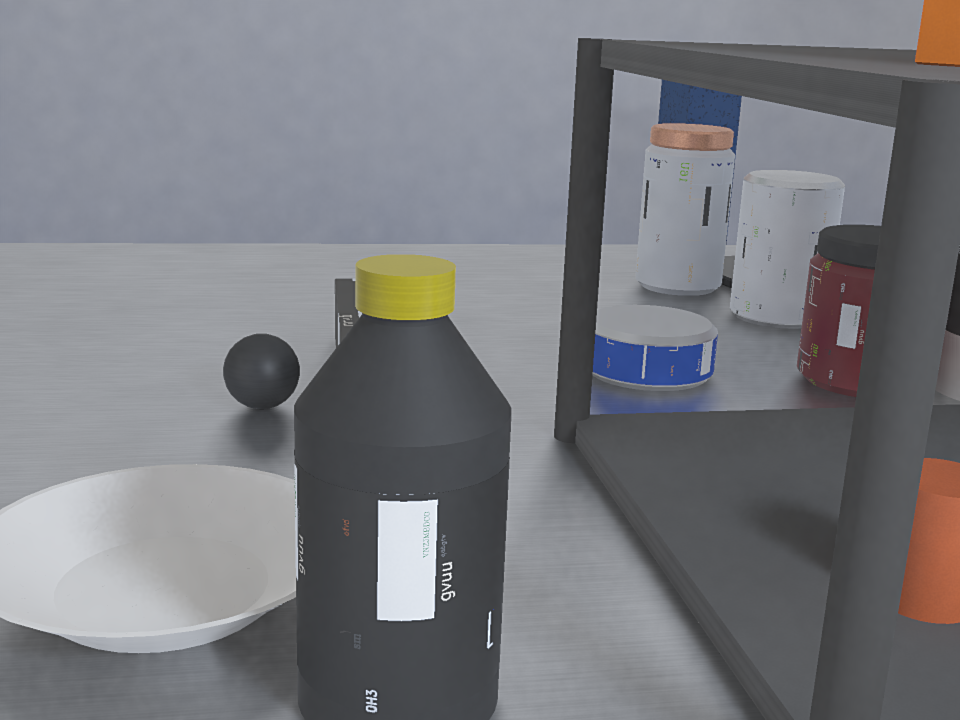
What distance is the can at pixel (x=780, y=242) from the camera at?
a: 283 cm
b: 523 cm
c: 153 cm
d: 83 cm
d
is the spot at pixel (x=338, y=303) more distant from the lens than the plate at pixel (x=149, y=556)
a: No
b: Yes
b
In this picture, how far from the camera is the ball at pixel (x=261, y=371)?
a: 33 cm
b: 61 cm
b
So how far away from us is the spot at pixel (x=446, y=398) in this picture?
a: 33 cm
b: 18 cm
a
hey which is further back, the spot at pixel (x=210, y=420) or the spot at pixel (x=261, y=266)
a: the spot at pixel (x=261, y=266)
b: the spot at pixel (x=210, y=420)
a
